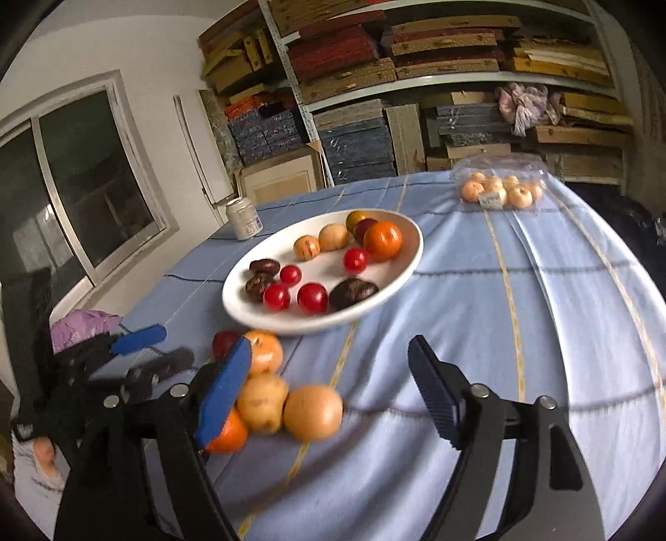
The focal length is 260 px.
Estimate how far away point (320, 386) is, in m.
0.170
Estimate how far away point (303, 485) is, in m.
0.127
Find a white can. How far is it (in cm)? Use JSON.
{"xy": [244, 217], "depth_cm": 51.7}
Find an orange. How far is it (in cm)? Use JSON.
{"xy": [383, 240], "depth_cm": 28.1}
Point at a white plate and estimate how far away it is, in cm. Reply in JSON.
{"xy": [411, 258], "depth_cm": 25.0}
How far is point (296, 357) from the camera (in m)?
0.230
